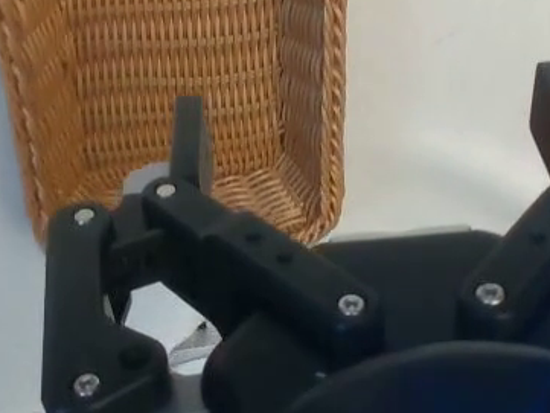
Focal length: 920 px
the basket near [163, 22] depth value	54.4 cm
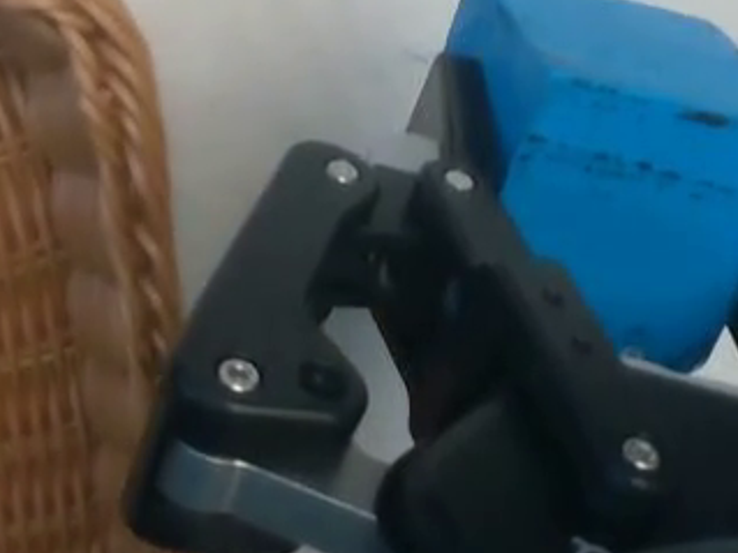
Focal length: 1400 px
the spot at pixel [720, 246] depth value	21.5 cm
